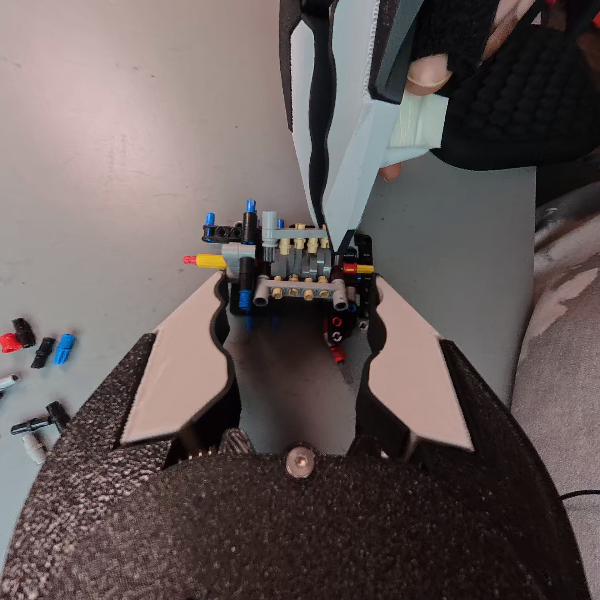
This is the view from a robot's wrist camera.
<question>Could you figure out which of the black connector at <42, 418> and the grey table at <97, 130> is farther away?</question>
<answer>the grey table</answer>
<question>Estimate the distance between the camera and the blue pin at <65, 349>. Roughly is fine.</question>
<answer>0.13 metres</answer>
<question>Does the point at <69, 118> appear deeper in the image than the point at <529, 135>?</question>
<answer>no</answer>
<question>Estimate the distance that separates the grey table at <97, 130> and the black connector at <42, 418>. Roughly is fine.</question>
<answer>0.18 metres</answer>
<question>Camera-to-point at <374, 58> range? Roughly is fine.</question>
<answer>0.08 metres</answer>
